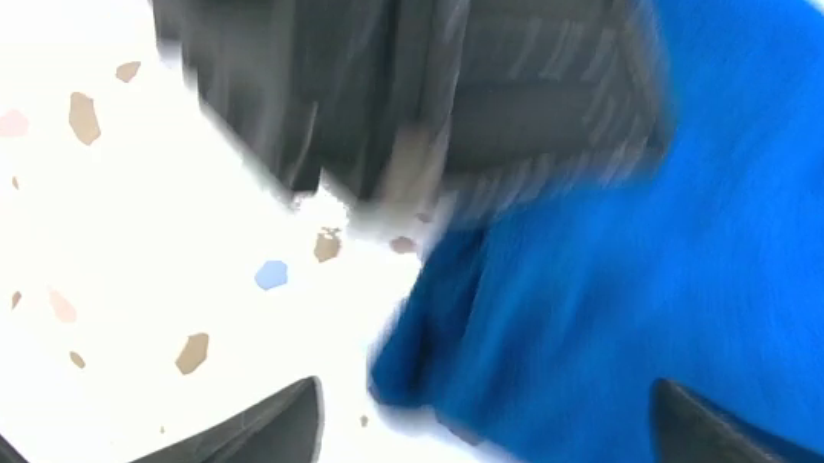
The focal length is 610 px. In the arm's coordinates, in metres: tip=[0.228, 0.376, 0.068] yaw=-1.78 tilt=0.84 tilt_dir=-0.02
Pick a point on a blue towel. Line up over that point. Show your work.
Blue towel: pixel (781, 273)
Where the gripper would land: (516, 368)
Error right in the picture ≈ 0.078 m
Error up in the picture ≈ 0.031 m
Picture right, in the arm's axes = (cos(yaw), sin(yaw)) = (cos(-1.78), sin(-1.78)) = (-0.208, -0.978)
Picture up, in the arm's axes = (-sin(yaw), cos(yaw)) = (0.978, -0.208)
Move = error right × picture right + error up × picture up = 0.078 × (-0.208, -0.978) + 0.031 × (0.978, -0.208) = (0.014, -0.083) m
New position = tip + move = (0.228, 0.376) + (0.014, -0.083) = (0.242, 0.293) m
Length of the move = √(0.014² + (-0.083)²) = 0.084 m
Lined up before moving (within 0.02 m)? 0.084 ≥ 0.02, so no
